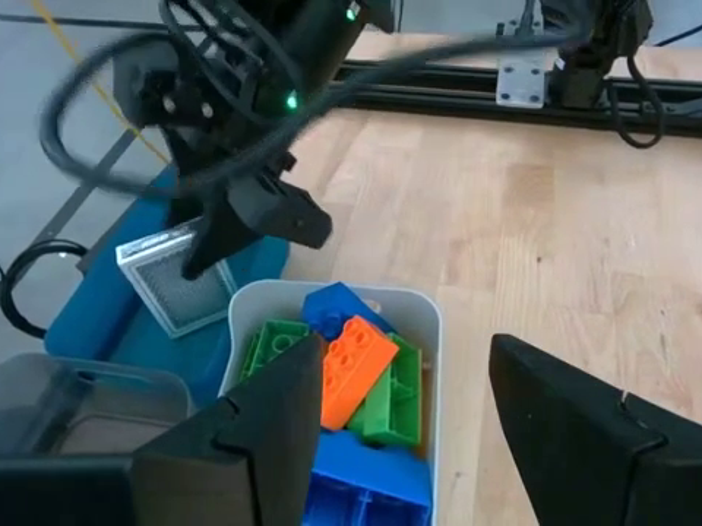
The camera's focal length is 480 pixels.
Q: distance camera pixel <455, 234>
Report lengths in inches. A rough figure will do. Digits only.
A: 17
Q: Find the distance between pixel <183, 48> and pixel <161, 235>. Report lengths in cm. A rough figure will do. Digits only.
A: 14
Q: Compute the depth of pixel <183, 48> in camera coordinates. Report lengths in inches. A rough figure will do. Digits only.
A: 10
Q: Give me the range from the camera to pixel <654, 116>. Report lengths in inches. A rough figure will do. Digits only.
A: 19
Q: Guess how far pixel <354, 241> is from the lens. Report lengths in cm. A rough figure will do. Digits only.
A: 44
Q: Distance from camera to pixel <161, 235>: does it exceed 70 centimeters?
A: no
